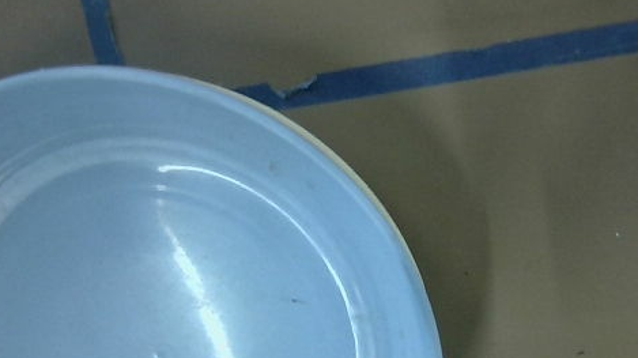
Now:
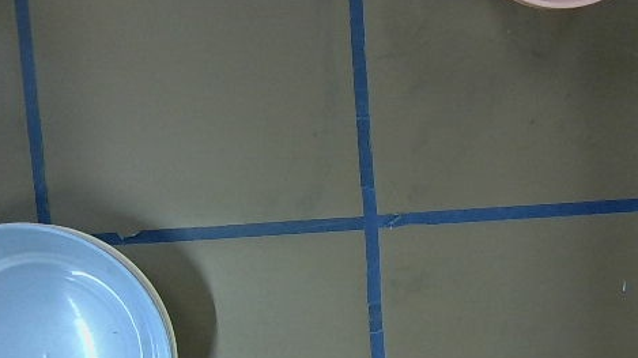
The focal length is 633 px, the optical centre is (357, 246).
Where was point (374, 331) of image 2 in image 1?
out of view
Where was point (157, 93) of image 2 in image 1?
out of view
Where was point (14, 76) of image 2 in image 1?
out of view
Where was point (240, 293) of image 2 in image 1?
[545, 193]
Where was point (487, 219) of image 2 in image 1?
out of view
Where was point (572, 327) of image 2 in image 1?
out of view
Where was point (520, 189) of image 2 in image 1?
out of view
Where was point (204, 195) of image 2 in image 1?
out of view
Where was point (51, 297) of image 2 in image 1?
[151, 235]
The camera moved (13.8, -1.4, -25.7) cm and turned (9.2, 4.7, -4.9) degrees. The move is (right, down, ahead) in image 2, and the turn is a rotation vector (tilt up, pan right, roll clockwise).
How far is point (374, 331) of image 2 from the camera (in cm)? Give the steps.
In image 1: out of view, so can't triangulate
Estimated depth ~ 48.6 cm
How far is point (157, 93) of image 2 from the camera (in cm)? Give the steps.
In image 1: out of view, so can't triangulate
Estimated depth ~ 47.0 cm
